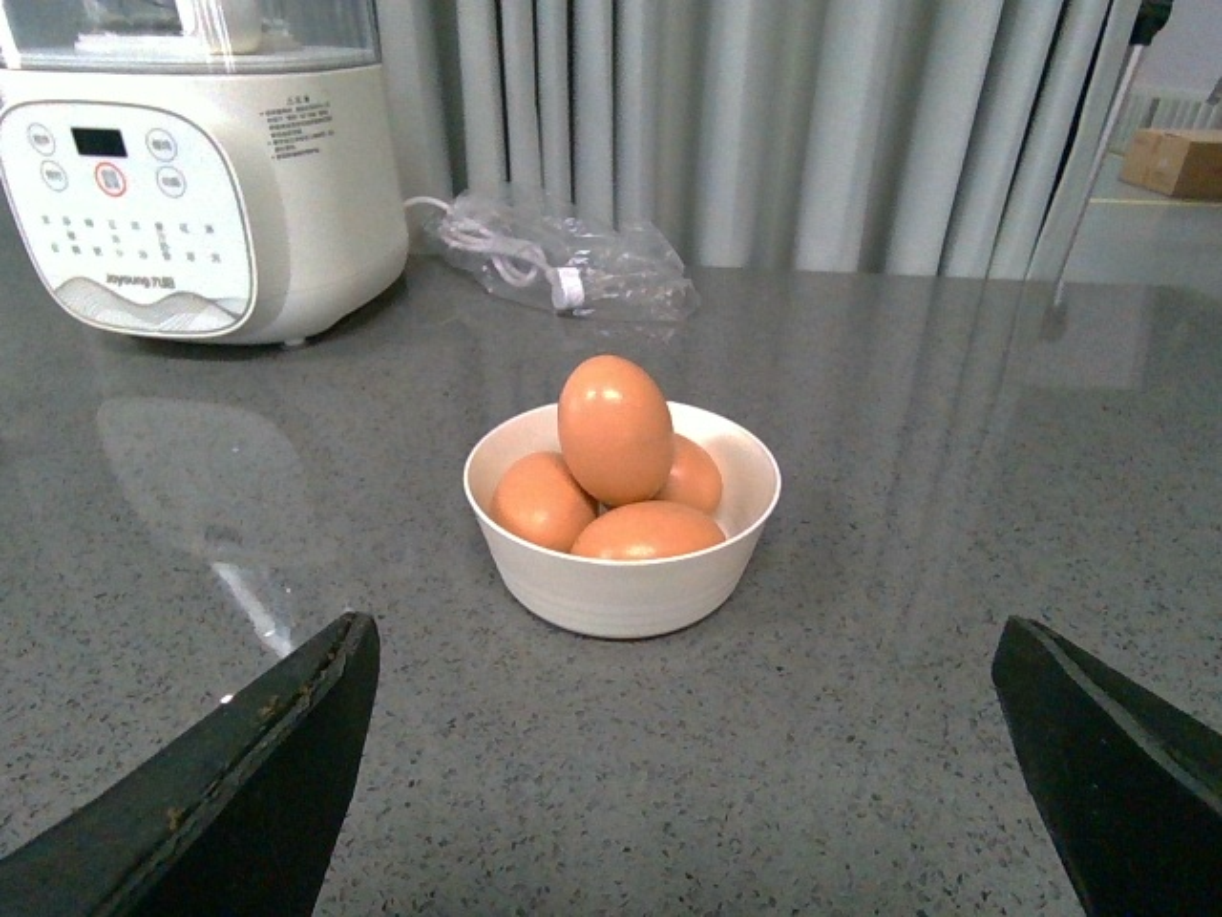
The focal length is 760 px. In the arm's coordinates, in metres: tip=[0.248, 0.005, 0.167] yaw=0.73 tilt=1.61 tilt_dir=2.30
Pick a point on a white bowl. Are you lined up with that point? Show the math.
White bowl: at (623, 583)
Where the gripper would land if lowered vertically: below the picture
Gap right in the picture ~ -0.006 m
Gap up in the picture ~ 0.121 m
Picture right, in the arm's axes = (cos(yaw), sin(yaw)) = (cos(0.73), sin(0.73)) = (0.745, 0.667)
Picture up, in the arm's axes = (-sin(yaw), cos(yaw)) = (-0.667, 0.745)
Move = gap right * picture right + gap up * picture up = -0.006 * (0.745, 0.667) + 0.121 * (-0.667, 0.745) = (-0.085, 0.086) m
Target = tip + move = (0.248, 0.005) + (-0.085, 0.086) = (0.163, 0.091) m
Distance to move = sqrt((-0.085)**2 + 0.086**2) = 0.121 m
Lined up (within 0.02 m)? 0.121 >= 0.02, so no
